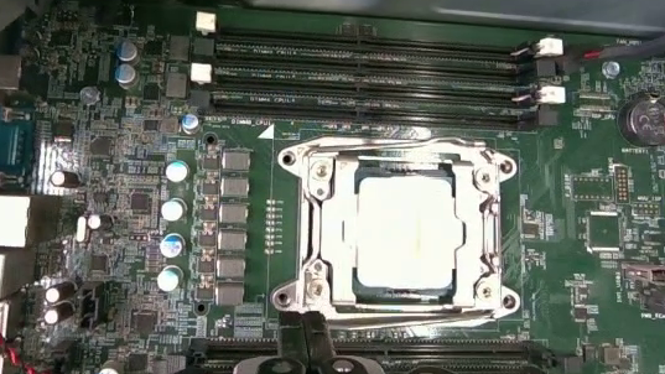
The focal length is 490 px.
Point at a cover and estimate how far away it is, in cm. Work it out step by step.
Position in the image: (396, 156)
Edges: (299, 232), (499, 234)
Size in the image = √((499 - 299)² + (234 - 232)²) = 200 px
Physical size ≈ 8.2 cm
Distance from the camera = focal length · physical size / size in the image = 490 · 8.2 / 200 = 20.1 cm
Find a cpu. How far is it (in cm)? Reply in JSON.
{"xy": [406, 229], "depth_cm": 19.4}
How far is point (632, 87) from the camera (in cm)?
22.2
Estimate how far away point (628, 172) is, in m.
0.216
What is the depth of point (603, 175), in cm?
21.5
